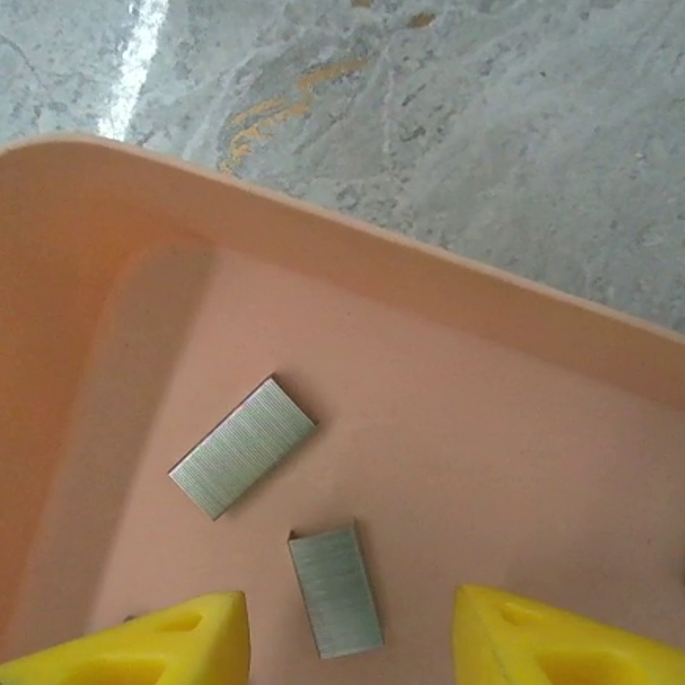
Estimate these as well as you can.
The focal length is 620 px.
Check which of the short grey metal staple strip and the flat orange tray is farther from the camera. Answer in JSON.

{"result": "short grey metal staple strip"}

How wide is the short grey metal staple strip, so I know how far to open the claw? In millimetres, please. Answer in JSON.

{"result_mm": 13}

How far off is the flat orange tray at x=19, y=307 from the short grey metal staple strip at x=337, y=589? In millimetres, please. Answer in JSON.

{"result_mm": 74}

